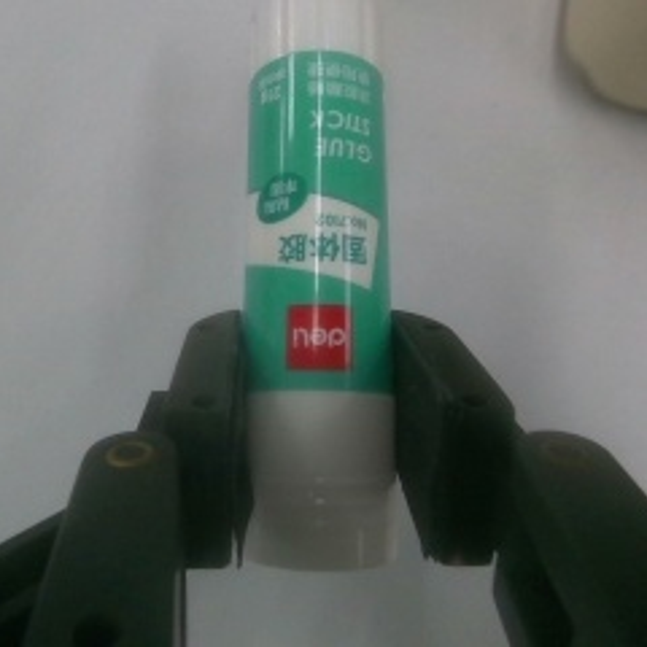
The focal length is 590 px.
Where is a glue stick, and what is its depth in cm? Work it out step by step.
Location: (316, 303)
Endpoints: (246, 285), (386, 283)
Span in pixels = sqrt((386 - 246)^2 + (285 - 283)^2) = 140 px
Actual span: about 2.1 cm
Depth = focal length * actual span / span in pixels = 590 * 2.1 / 140 = 8.8 cm
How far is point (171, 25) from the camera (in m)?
0.153
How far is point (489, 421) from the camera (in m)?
0.068
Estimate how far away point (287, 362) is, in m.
0.083
